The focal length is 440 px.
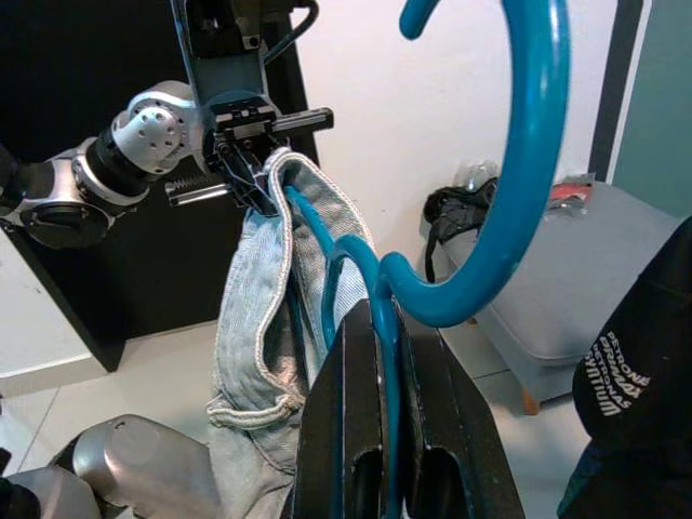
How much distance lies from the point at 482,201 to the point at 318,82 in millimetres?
465

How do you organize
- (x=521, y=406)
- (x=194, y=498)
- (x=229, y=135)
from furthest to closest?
(x=521, y=406), (x=194, y=498), (x=229, y=135)

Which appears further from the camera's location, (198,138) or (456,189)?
(456,189)

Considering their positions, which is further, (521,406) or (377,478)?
(521,406)

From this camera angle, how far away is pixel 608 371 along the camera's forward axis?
47.9 cm

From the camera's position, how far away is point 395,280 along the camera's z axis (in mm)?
75

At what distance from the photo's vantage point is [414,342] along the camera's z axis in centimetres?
7.8

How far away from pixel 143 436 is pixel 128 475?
0.116ft

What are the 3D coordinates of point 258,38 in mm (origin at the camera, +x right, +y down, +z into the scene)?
(-56, -133, 277)

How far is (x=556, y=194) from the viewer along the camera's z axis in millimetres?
1054

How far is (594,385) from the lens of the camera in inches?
19.57

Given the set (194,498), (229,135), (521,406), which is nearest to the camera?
(229,135)

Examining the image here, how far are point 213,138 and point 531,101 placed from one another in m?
0.267

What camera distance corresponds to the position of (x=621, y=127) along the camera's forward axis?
1.074 meters

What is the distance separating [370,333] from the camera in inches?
3.22

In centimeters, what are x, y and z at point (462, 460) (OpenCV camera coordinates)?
(1.6, 3.0, 6.2)

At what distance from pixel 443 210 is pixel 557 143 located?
1019 mm

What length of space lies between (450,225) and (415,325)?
978 mm

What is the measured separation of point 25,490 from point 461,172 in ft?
3.275

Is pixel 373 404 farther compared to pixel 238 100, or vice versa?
pixel 238 100

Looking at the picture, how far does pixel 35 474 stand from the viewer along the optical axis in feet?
1.120

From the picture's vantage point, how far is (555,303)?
2.919 ft

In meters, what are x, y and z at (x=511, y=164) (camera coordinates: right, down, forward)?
(0.024, -0.013, 0.065)
